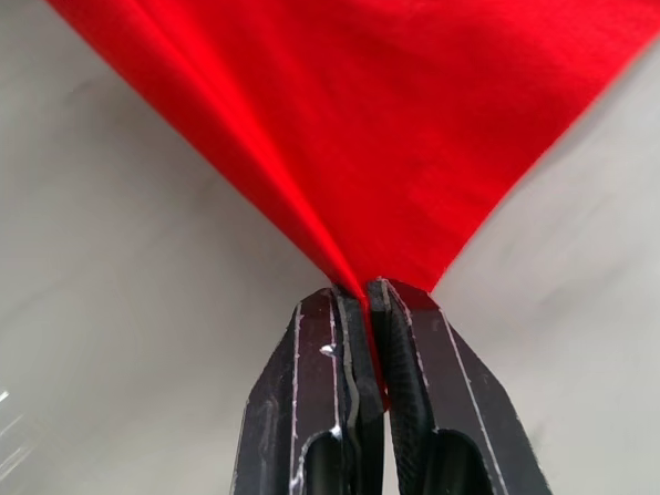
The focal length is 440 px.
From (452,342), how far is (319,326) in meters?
0.022

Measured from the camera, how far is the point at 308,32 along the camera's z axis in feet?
0.342

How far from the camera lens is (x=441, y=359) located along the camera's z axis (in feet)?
0.219

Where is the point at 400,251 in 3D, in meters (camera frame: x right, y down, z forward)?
(0.016, 0.001, 0.101)

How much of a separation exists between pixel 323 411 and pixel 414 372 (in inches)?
0.62

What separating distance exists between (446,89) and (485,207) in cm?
3.0

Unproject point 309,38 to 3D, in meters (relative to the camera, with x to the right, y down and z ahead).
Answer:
(-0.005, -0.051, 0.104)

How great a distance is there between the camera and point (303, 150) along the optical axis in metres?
0.101

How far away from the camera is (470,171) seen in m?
0.105

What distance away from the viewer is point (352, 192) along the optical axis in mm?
101

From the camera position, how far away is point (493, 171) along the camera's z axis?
0.106 metres

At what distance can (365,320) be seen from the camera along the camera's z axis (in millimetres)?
83

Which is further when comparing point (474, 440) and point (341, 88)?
point (341, 88)

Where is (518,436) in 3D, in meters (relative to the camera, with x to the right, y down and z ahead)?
(0.026, 0.026, 0.059)

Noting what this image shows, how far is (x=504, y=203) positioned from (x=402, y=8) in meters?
0.054

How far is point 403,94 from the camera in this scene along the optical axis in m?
0.106

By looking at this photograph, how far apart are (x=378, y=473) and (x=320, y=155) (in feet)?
0.220

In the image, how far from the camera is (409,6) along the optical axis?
4.13 inches

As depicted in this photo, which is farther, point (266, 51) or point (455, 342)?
point (266, 51)

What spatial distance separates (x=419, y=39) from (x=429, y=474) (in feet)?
0.307

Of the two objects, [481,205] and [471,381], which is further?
[481,205]
